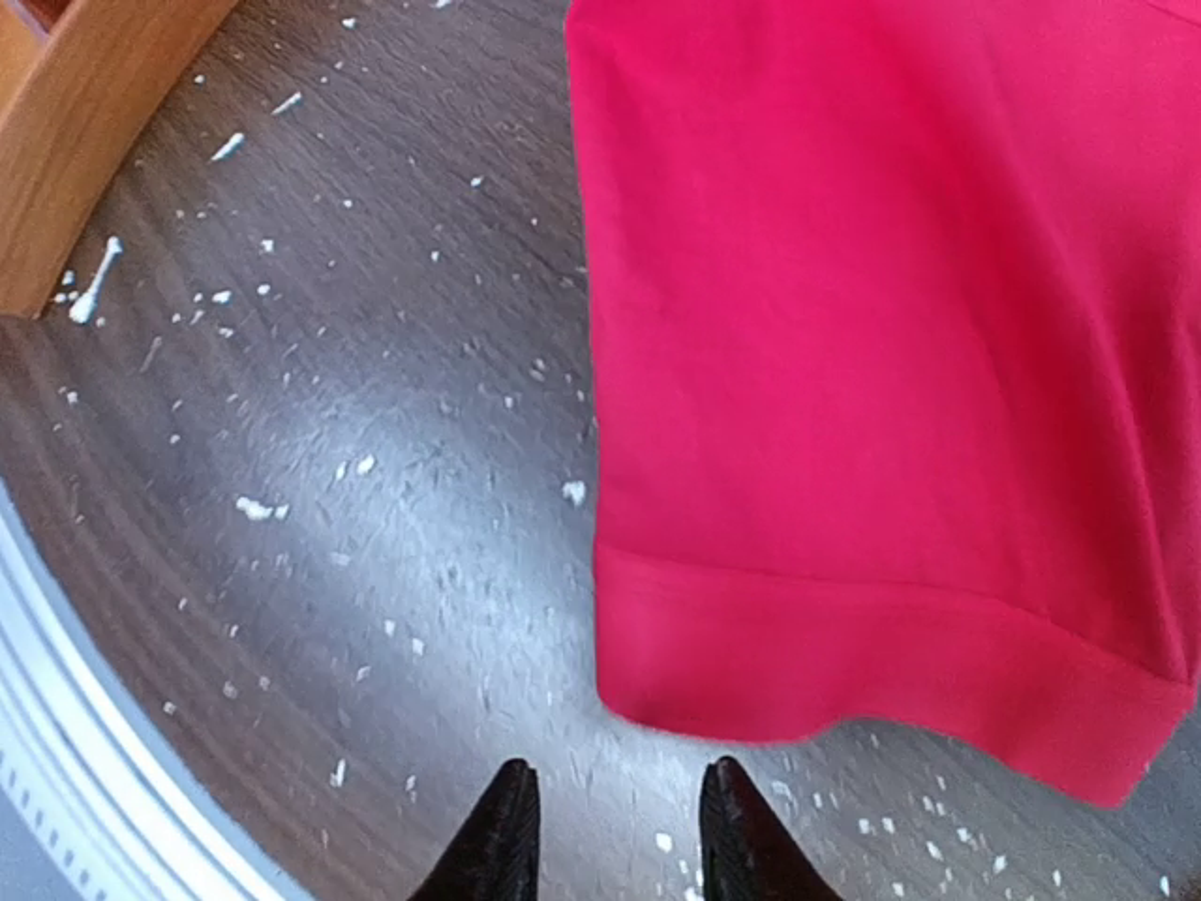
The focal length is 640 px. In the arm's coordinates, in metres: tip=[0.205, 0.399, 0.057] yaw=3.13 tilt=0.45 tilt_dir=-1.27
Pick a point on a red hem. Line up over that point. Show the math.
Red hem: pixel (727, 656)
Where the gripper would land: (645, 698)
Gap right in the picture ≈ 0.018 m
Gap up in the picture ≈ 0.010 m
Picture right, in the arm's axes = (cos(yaw), sin(yaw)) = (cos(3.13), sin(3.13)) = (-1.000, 0.012)
Picture up, in the arm's axes = (-sin(yaw), cos(yaw)) = (-0.012, -1.000)
Move = gap right × picture right + gap up × picture up = 0.018 × (-1.000, 0.012) + 0.010 × (-0.012, -1.000) = (-0.018, -0.010) m
Goal = tip + move = (0.205, 0.399) + (-0.018, -0.010) = (0.187, 0.389) m
Distance to move = √((-0.018)² + (-0.010)²) = 0.021 m
Lined up already (within 0.02 m)? 0.021 ≥ 0.02, so no
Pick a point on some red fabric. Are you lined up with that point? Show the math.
Red fabric: pixel (894, 229)
Where the gripper would land: (645, 698)
Gap right in the picture ≈ 0.058 m
Gap up in the picture ≈ 0.102 m
Picture right, in the arm's axes = (cos(yaw), sin(yaw)) = (cos(3.13), sin(3.13)) = (-1.000, 0.012)
Picture up, in the arm's axes = (-sin(yaw), cos(yaw)) = (-0.012, -1.000)
Move = gap right × picture right + gap up × picture up = 0.058 × (-1.000, 0.012) + 0.102 × (-0.012, -1.000) = (-0.059, -0.101) m
Goal = tip + move = (0.205, 0.399) + (-0.059, -0.101) = (0.146, 0.298) m
Distance to move = √((-0.059)² + (-0.101)²) = 0.117 m
Lined up (within 0.02 m)? 0.117 ≥ 0.02, so no
